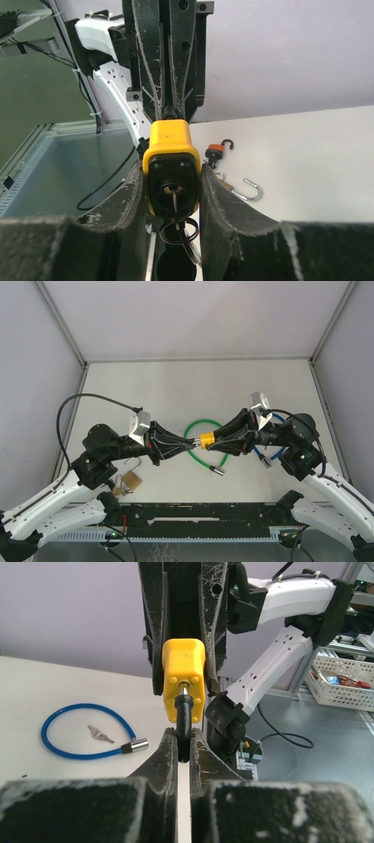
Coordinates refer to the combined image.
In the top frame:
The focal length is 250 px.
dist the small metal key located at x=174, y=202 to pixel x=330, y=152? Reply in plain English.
That's roughly 644 millimeters.

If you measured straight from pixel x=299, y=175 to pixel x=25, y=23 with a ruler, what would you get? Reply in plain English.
Approximately 756 millimeters.

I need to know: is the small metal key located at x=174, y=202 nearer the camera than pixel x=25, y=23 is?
Yep.

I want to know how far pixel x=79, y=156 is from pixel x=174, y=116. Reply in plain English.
Straight line: 678 millimeters.

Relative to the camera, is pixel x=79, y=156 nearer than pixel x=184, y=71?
Nope.

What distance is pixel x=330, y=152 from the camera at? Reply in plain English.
That's 647 millimeters.

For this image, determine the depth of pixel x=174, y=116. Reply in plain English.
Close to 179 millimeters.

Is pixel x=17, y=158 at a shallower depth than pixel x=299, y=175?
Nope.

